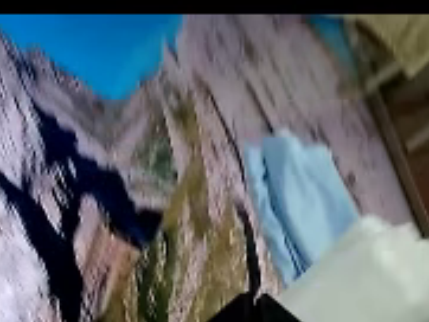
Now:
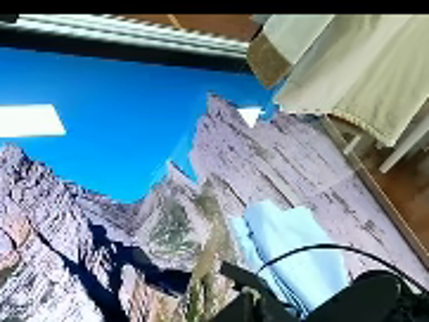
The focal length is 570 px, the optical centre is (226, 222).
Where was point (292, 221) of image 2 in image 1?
[311, 165]
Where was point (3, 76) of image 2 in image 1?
out of view
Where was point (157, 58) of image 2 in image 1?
out of view
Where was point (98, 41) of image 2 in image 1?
out of view
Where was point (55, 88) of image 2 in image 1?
out of view
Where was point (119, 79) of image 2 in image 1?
out of view
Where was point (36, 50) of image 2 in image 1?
out of view
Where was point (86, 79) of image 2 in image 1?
out of view
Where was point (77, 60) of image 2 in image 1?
out of view
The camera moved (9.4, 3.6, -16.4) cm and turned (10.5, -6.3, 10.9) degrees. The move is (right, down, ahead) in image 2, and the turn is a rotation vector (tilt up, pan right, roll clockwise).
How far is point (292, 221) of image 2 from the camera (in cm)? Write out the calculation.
In image 1: (311, 165)
Lens distortion: small
Without the rotation = (311, 165) rotated by (-10.5, 6.3, -10.9) degrees = (373, 248)
Disparity in x = 373 - 292 = 81 px
Pixels from centre = 373 - 226 = 147 px
Depth = (focal length · move right - pixels from centre · move ahead) / disparity = (570 · 9.4 - 147 · (-16.4)) / 81 = (5358 - (-2410.8)) / 81 = 7768.8 / 81 = 95.9 cm
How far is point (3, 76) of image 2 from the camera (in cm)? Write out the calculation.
In image 1: out of view, so can't triangulate
Depth by eye ≈ 85.0 cm
